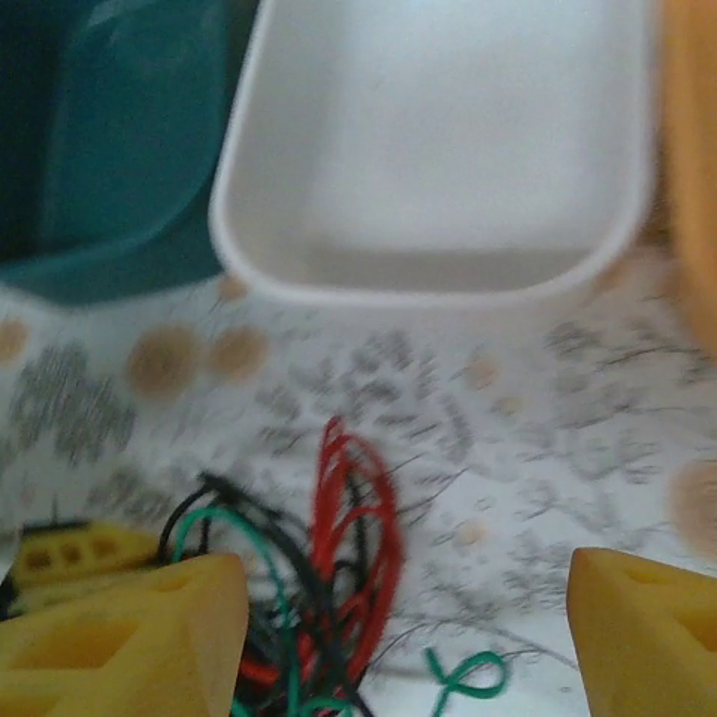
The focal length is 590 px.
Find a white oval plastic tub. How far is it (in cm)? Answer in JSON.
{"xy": [430, 157], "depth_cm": 28.8}
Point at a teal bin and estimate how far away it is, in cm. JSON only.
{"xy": [82, 111], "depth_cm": 36.1}
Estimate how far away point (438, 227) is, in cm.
27.6
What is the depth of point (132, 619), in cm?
7.1
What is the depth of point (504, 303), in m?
0.190
